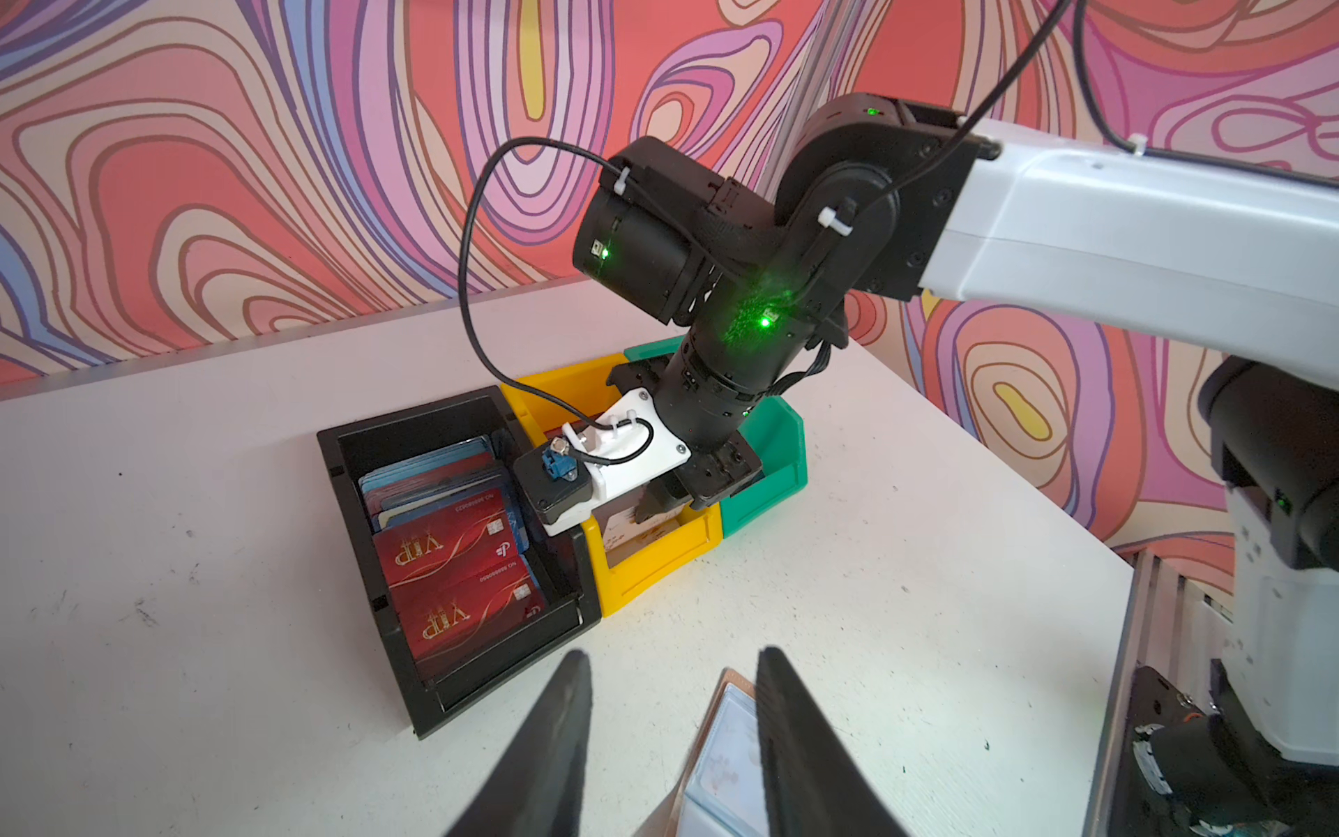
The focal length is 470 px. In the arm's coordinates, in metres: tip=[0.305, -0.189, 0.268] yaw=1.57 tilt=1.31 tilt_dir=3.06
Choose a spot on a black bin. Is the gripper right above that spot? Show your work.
Black bin: at (360, 446)
Spot straight below the gripper: below the picture
Gap right in the picture ~ -0.171 m
Gap up in the picture ~ 0.190 m
Picture right, in the arm's axes = (cos(yaw), sin(yaw)) = (cos(1.57), sin(1.57)) = (0.001, 1.000)
Picture up, in the arm's axes = (-sin(yaw), cos(yaw)) = (-1.000, 0.001)
Move = gap right * picture right + gap up * picture up = -0.171 * (0.001, 1.000) + 0.190 * (-1.000, 0.001) = (-0.190, -0.171) m
Goal = tip + move = (0.305, -0.189) + (-0.190, -0.171) = (0.115, -0.360) m
Distance to move = sqrt((-0.190)**2 + (-0.171)**2) = 0.256 m
Lined up (within 0.02 m)? 0.256 >= 0.02, so no
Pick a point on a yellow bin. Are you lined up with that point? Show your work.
Yellow bin: at (625, 579)
Spot straight below the gripper: below the picture
Gap right in the picture ~ 0.027 m
Gap up in the picture ~ 0.137 m
Picture right, in the arm's axes = (cos(yaw), sin(yaw)) = (cos(1.57), sin(1.57)) = (0.001, 1.000)
Picture up, in the arm's axes = (-sin(yaw), cos(yaw)) = (-1.000, 0.001)
Move = gap right * picture right + gap up * picture up = 0.027 * (0.001, 1.000) + 0.137 * (-1.000, 0.001) = (-0.137, 0.027) m
Goal = tip + move = (0.305, -0.189) + (-0.137, 0.027) = (0.168, -0.162) m
Distance to move = sqrt((-0.137)**2 + 0.027**2) = 0.140 m
Lined up (within 0.02 m)? 0.140 >= 0.02, so no
